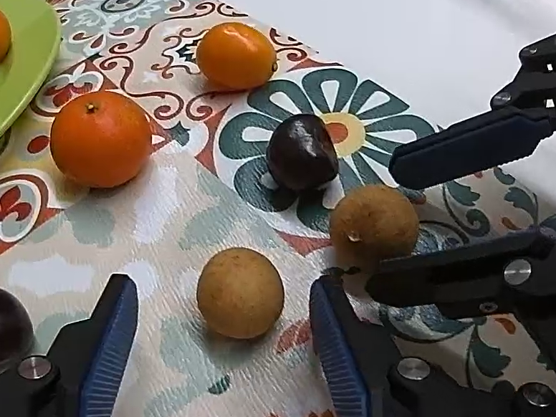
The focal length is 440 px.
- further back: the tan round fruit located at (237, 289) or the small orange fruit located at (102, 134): small orange fruit
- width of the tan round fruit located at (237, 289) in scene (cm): 2.5
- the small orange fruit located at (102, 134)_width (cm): 3.9
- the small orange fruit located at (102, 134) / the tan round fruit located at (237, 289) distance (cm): 7.6
